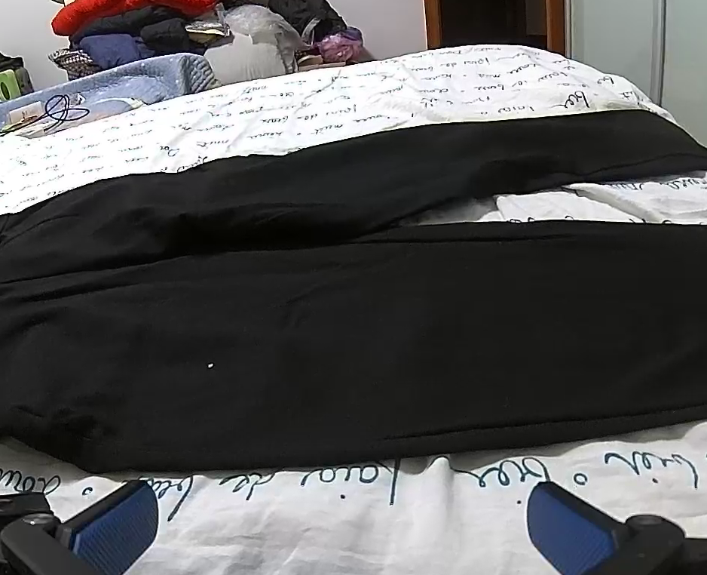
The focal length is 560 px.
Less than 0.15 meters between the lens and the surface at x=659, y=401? No.
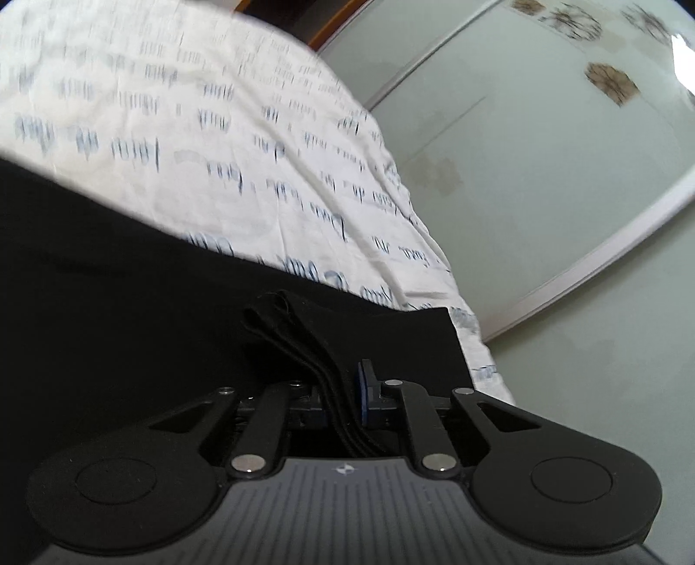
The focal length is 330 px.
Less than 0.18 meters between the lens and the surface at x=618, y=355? No.
